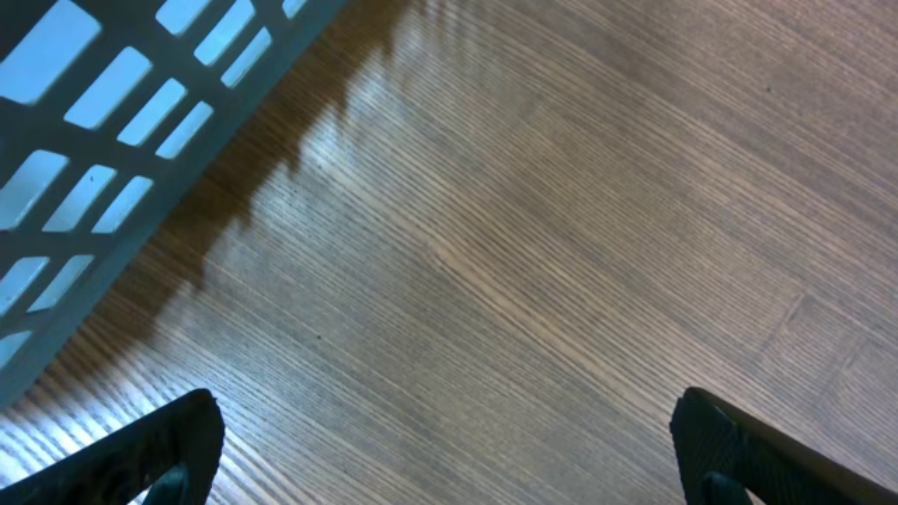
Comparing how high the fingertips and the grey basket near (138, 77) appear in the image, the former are lower.
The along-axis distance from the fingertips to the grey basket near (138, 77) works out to 3.1 inches.
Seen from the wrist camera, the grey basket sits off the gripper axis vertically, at 2.3 inches up.
